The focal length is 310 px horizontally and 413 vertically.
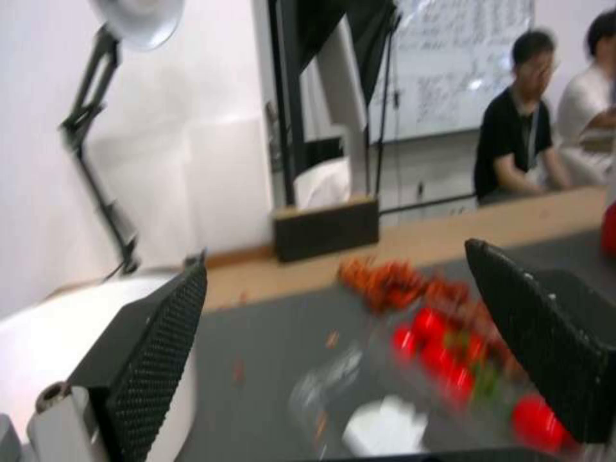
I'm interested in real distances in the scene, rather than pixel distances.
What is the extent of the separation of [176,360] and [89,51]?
0.710 metres

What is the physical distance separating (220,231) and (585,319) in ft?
2.169

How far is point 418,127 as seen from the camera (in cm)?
258.3

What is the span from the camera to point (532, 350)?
8.7cm

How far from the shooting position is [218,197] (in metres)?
0.667

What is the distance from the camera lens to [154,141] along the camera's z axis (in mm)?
657

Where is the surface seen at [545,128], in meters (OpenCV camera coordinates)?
(1.303, -0.426, 1.693)

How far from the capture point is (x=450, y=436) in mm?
252

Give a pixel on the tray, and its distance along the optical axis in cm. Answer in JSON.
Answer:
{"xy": [449, 366], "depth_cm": 29.3}

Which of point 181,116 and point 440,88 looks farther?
point 440,88

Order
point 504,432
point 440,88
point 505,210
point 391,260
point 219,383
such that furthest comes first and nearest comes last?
1. point 440,88
2. point 505,210
3. point 391,260
4. point 219,383
5. point 504,432

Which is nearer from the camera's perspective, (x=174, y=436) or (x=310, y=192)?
(x=174, y=436)

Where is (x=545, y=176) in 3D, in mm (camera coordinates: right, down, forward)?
(1259, -221, 1640)

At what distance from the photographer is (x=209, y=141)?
643 millimetres

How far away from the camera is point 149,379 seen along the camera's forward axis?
3.17 inches

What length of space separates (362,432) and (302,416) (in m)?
0.055

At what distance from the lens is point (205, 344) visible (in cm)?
43.0

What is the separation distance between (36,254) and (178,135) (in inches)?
14.21
